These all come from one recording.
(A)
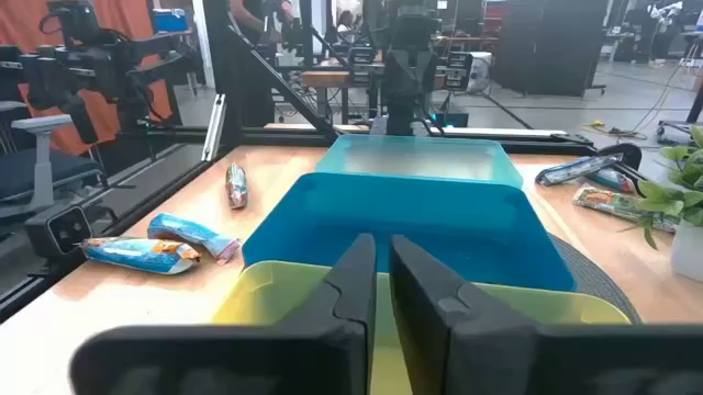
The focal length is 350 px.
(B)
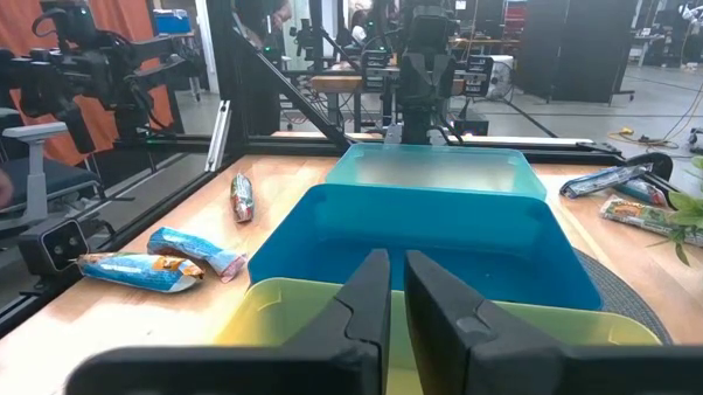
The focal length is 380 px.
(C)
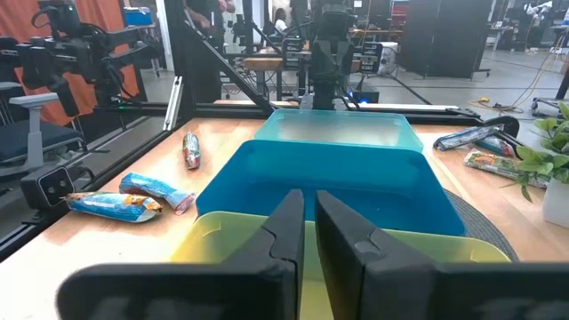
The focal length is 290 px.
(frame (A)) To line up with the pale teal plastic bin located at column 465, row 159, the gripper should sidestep right.
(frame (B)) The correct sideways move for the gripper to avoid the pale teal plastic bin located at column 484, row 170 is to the left.
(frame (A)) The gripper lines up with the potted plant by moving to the right.
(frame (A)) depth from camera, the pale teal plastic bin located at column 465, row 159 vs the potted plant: farther
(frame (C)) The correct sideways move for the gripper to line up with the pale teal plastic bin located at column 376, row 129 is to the right.
